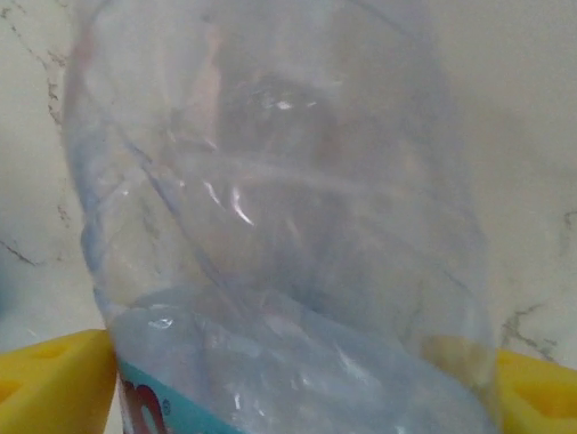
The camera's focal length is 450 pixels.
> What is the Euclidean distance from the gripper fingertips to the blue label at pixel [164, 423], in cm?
2.6cm
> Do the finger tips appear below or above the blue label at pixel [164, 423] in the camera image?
above
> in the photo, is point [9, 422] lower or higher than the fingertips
lower
